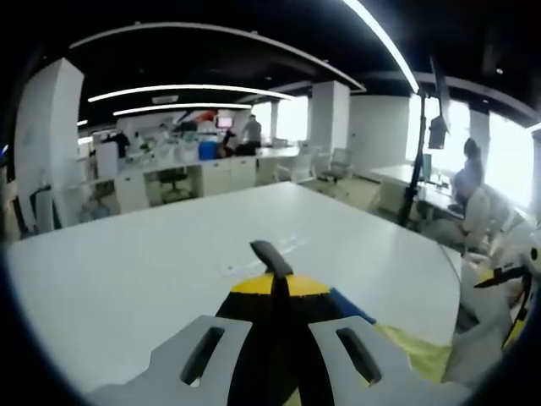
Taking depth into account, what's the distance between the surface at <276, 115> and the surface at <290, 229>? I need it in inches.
roughly 238.5 in
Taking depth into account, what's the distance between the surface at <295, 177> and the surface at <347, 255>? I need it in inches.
roughly 75.4 in
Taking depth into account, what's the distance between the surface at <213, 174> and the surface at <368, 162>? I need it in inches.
roughly 162.1 in
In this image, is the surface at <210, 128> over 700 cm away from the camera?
No.
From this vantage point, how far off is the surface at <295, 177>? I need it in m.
I'd estimate 2.387 m.
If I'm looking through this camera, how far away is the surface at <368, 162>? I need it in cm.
That's 447.0 cm.
